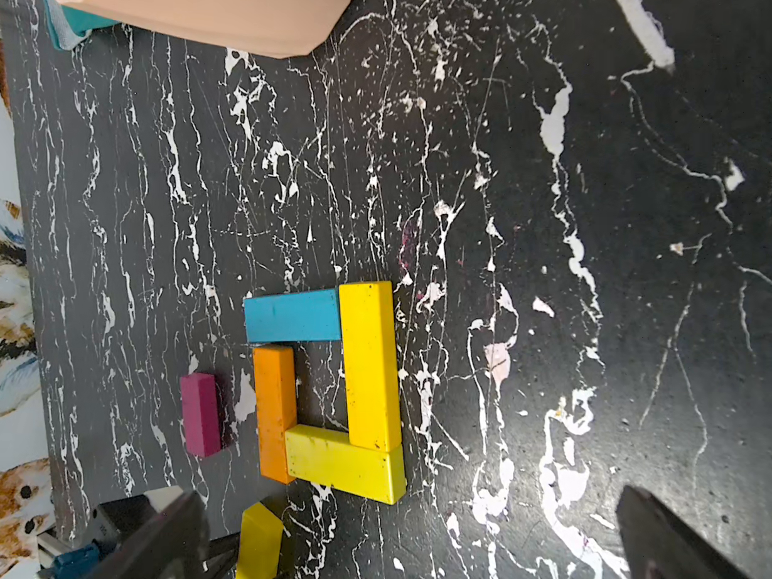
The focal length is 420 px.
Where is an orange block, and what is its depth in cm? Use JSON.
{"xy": [273, 358], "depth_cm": 29.0}
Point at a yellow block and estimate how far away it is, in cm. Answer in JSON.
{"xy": [327, 461], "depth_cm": 26.6}
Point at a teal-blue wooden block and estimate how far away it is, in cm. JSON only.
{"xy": [298, 317], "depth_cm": 27.4}
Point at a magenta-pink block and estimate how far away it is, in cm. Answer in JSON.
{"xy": [202, 429], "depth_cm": 34.2}
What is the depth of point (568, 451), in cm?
20.0
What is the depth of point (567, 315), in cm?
19.6
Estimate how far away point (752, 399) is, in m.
0.161
